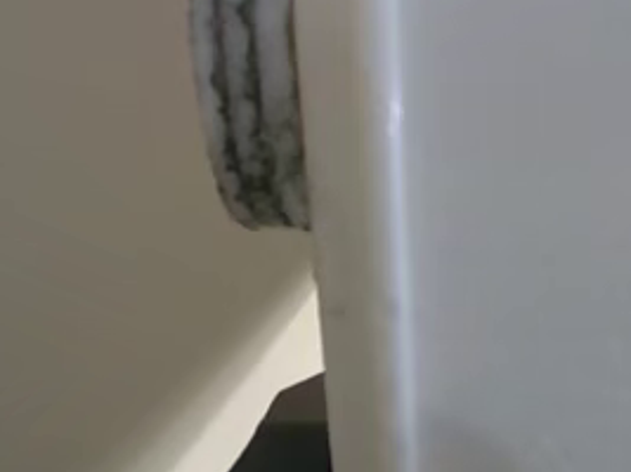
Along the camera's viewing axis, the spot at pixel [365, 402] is 5.6 cm out.
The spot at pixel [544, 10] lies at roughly 5.5 cm from the camera.
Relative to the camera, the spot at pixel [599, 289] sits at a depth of 5.4 cm.
